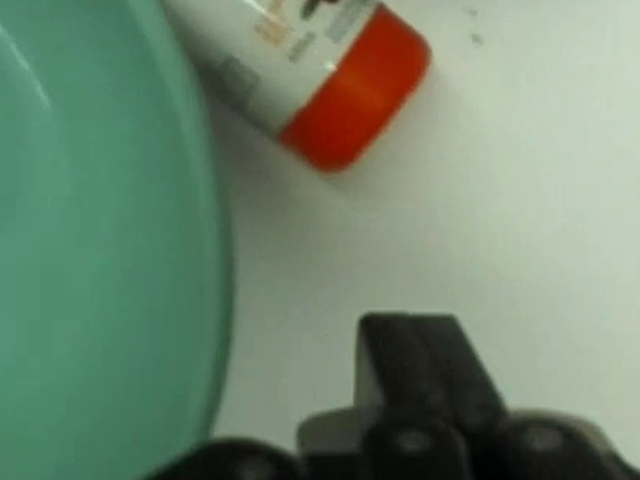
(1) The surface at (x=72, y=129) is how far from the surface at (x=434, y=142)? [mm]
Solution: It comes to 76 mm.
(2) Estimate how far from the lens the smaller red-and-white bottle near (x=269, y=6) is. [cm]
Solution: 20.9 cm or so.
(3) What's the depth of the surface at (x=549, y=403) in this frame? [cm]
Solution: About 26.1 cm.
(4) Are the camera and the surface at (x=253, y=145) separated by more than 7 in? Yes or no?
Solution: Yes.
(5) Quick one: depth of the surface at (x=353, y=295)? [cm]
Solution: Around 25.5 cm.
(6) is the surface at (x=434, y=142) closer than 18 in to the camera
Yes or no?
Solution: Yes.
